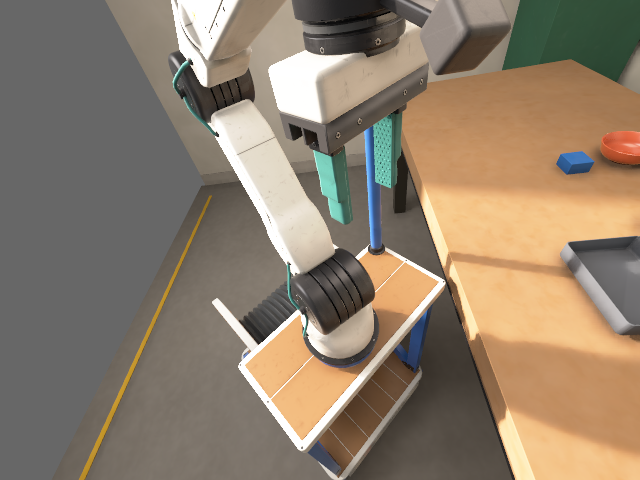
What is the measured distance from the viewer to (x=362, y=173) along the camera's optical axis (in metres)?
2.582

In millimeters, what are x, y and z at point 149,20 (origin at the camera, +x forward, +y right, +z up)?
(1923, -1137, 1463)

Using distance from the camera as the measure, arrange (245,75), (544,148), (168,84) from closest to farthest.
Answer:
(245,75)
(544,148)
(168,84)

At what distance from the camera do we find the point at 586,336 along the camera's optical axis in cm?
59.5

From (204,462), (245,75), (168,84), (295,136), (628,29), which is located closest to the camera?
(295,136)

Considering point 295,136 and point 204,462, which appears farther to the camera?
point 204,462

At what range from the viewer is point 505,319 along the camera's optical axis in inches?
25.45

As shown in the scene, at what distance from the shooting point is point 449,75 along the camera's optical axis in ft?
6.967

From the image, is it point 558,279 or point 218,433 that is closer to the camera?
point 558,279

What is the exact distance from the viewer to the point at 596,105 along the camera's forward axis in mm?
1176

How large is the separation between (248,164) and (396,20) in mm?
353

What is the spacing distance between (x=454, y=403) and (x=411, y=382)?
0.243 meters

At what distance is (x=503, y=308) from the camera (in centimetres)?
66.4

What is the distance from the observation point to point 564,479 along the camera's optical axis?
45.9 centimetres

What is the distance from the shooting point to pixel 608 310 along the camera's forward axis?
23.31 inches

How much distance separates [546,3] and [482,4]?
2133 mm

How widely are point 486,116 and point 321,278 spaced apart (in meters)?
1.201

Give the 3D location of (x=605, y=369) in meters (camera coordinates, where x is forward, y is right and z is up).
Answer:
(0.551, 0.545, -0.247)

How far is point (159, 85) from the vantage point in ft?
7.274

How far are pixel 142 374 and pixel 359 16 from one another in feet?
6.493

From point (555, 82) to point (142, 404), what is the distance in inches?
102.20

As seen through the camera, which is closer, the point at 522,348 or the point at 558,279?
the point at 522,348

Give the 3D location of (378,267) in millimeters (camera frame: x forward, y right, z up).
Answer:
(824, 167, -79)
